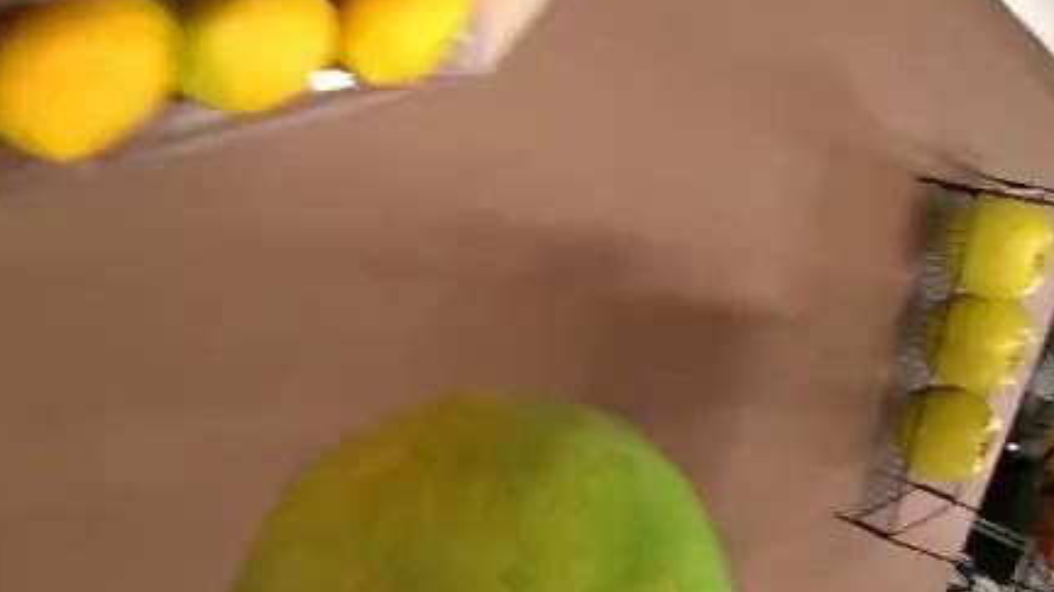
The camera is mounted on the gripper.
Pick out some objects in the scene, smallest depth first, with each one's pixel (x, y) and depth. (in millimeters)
1. yellow lemon: [974, 343]; 963 mm
2. yellow lemon: [945, 434]; 1019 mm

